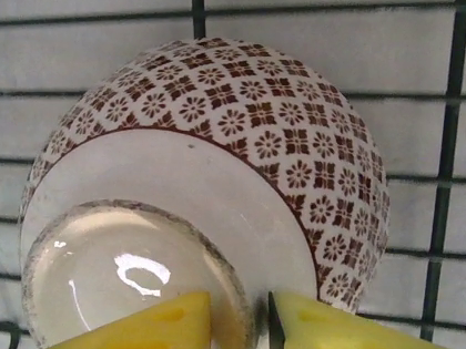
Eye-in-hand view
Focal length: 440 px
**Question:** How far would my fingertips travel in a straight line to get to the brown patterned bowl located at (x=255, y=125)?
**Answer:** Around 1.6 in, I'd say.

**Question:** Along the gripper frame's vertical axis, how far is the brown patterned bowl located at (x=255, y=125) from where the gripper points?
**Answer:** It's 1.3 in up in the gripper's frame.

